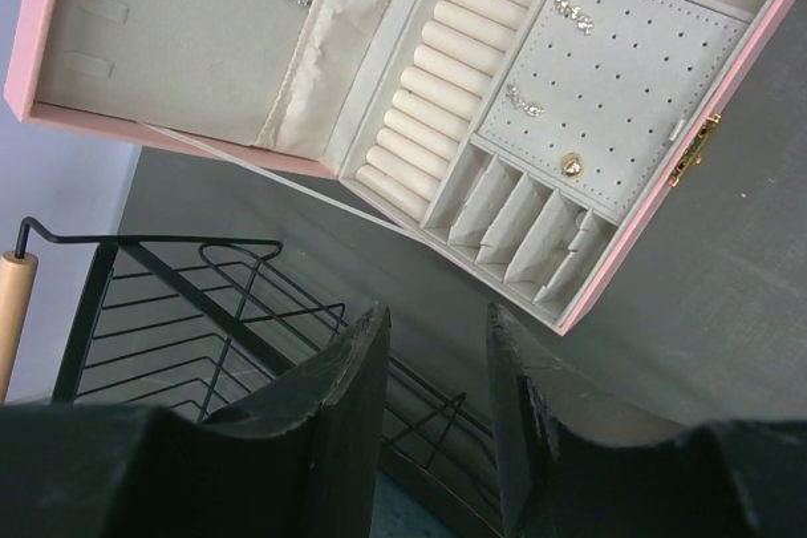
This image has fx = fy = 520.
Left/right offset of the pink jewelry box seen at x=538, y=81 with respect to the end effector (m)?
right 0.055

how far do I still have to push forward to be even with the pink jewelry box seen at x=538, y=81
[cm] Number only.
16.8

